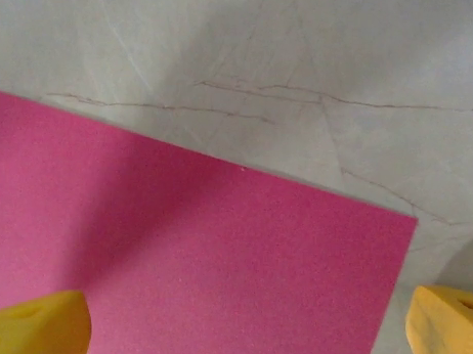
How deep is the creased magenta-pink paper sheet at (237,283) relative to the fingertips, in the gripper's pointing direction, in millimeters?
Roughly 12 millimeters ahead of the tips.
